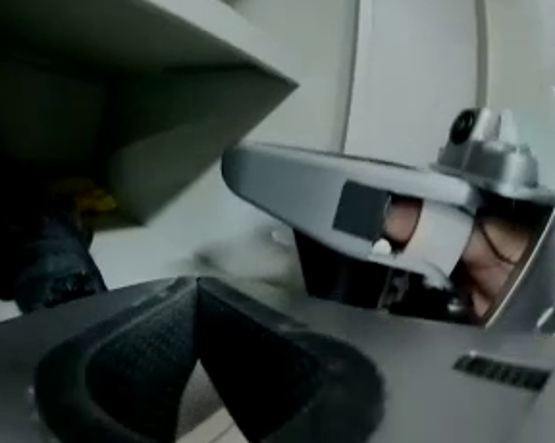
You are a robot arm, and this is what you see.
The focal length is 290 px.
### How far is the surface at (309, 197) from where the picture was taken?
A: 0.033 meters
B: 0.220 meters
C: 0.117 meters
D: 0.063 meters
C

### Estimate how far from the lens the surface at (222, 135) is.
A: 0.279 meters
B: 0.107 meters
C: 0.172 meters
A

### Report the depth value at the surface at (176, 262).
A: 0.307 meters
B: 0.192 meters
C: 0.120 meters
A

